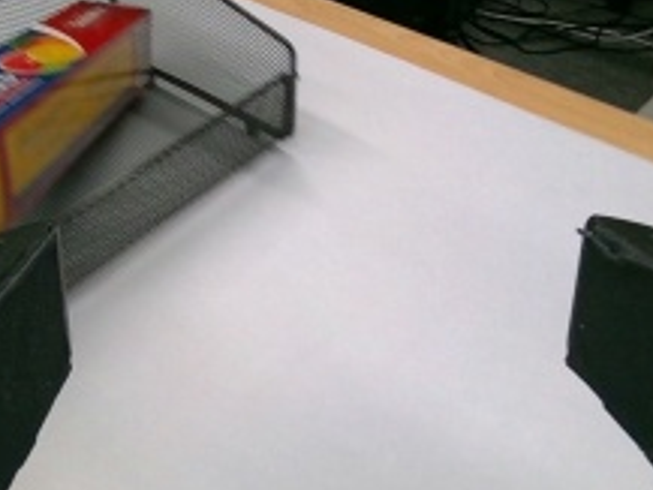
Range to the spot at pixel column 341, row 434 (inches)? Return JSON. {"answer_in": 11.4}
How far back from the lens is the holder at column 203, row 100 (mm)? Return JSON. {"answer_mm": 453}
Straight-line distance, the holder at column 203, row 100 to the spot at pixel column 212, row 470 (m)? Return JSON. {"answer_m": 0.269}
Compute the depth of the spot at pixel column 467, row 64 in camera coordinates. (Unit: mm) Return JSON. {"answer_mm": 529}
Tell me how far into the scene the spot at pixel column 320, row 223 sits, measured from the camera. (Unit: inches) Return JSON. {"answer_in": 14.8}
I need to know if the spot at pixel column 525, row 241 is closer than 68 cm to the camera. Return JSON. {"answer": true}
